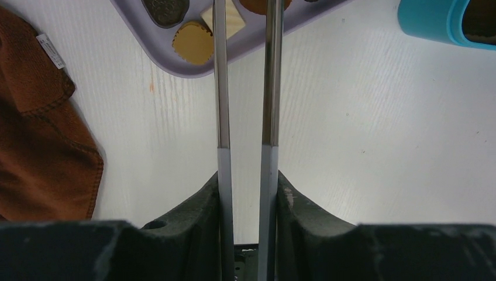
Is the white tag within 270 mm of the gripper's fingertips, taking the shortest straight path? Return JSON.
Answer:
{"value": true}
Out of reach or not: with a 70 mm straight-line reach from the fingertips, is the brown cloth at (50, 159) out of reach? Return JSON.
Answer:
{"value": true}
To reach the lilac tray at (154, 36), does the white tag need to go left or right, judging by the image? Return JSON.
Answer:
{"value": "right"}
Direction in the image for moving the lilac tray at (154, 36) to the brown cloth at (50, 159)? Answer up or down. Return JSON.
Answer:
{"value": "down"}
